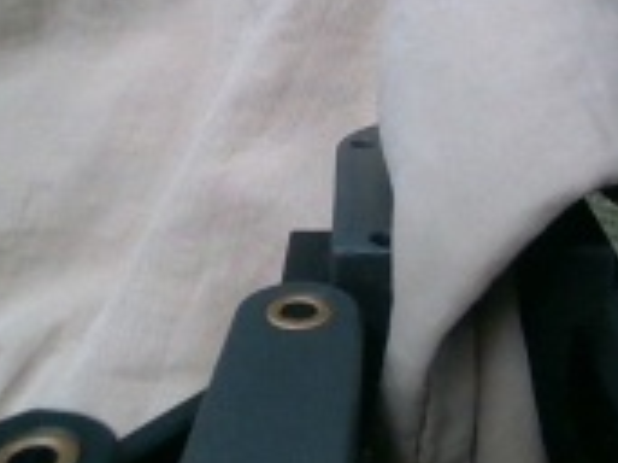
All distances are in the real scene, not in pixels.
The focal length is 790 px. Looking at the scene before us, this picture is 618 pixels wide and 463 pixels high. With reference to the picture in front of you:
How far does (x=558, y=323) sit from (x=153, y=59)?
0.383 feet

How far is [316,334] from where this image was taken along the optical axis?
7.1 cm

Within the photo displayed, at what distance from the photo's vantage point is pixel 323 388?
2.52 inches

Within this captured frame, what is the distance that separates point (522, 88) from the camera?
7.7 cm

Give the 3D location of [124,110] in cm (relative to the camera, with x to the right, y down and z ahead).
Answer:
(-3.9, -2.6, 16.8)

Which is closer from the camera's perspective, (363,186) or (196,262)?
(363,186)

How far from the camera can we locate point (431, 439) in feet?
0.25

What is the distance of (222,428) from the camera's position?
0.06 m

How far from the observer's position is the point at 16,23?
18.1cm

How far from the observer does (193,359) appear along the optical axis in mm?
134

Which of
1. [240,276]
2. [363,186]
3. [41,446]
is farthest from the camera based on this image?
[240,276]

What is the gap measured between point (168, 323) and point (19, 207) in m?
0.06

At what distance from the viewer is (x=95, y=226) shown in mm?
162

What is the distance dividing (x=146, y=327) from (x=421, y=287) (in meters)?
0.07

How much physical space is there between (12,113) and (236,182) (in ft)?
0.22

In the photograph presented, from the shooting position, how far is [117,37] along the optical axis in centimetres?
17.5

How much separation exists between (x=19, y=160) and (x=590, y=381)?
136mm

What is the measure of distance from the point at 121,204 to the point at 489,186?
10.2cm

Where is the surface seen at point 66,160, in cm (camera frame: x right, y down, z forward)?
(-5.1, -1.5, 16.9)

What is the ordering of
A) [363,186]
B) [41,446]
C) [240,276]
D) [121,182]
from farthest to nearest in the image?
[121,182], [240,276], [363,186], [41,446]

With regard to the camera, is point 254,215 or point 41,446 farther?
point 254,215

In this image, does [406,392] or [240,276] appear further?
[240,276]

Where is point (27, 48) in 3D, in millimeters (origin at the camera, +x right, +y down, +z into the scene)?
(-65, -42, 182)
